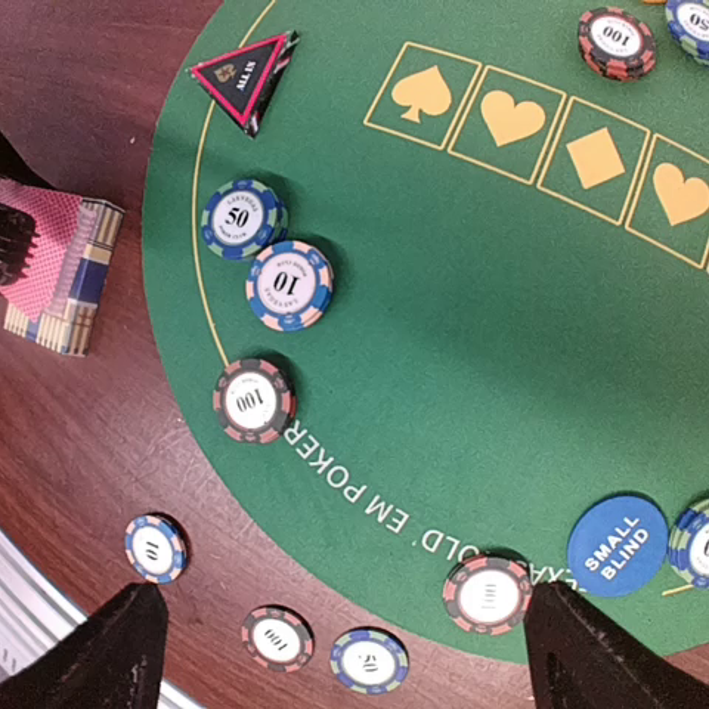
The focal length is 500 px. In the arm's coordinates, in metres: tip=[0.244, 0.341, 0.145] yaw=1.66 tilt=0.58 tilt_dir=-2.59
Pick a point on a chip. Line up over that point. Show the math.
Chip: at (708, 542)
Going straight down, the gripper lands at: (426, 498)
Error right in the picture: about 0.132 m
Error up in the picture: about -0.027 m
Picture right, in the arm's axes = (cos(yaw), sin(yaw)) = (cos(1.66), sin(1.66)) = (-0.089, 0.996)
Picture up, in the arm's axes = (-sin(yaw), cos(yaw)) = (-0.996, -0.089)
Move = error right * picture right + error up * picture up = 0.132 * (-0.089, 0.996) + (-0.027) * (-0.996, -0.089) = (0.015, 0.134) m
New position = tip + move = (0.244, 0.341) + (0.015, 0.134) = (0.259, 0.475) m
Length of the move = sqrt(0.015^2 + 0.134^2) = 0.135 m
Lined up before the move (within 0.02 m)? 0.135 >= 0.02, so no
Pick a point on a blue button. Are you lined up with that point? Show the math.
Blue button: at (619, 545)
Going straight down, the gripper lands at: (426, 498)
Error right in the picture: about 0.089 m
Error up in the picture: about -0.025 m
Picture right, in the arm's axes = (cos(yaw), sin(yaw)) = (cos(1.66), sin(1.66)) = (-0.089, 0.996)
Picture up, in the arm's axes = (-sin(yaw), cos(yaw)) = (-0.996, -0.089)
Move = error right * picture right + error up * picture up = 0.089 * (-0.089, 0.996) + (-0.025) * (-0.996, -0.089) = (0.017, 0.091) m
New position = tip + move = (0.244, 0.341) + (0.017, 0.091) = (0.261, 0.432) m
Length of the move = sqrt(0.017^2 + 0.091^2) = 0.093 m
Lined up (within 0.02 m)? 0.093 >= 0.02, so no
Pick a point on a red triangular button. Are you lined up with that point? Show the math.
Red triangular button: at (245, 77)
Going straight down, the gripper lands at: (426, 498)
Error right in the picture: about -0.083 m
Error up in the picture: about 0.218 m
Picture right, in the arm's axes = (cos(yaw), sin(yaw)) = (cos(1.66), sin(1.66)) = (-0.089, 0.996)
Picture up, in the arm's axes = (-sin(yaw), cos(yaw)) = (-0.996, -0.089)
Move = error right * picture right + error up * picture up = -0.083 * (-0.089, 0.996) + 0.218 * (-0.996, -0.089) = (-0.210, -0.102) m
New position = tip + move = (0.244, 0.341) + (-0.210, -0.102) = (0.034, 0.239) m
Length of the move = sqrt((-0.210)^2 + (-0.102)^2) = 0.233 m
Lined up (within 0.02 m)? 0.233 >= 0.02, so no
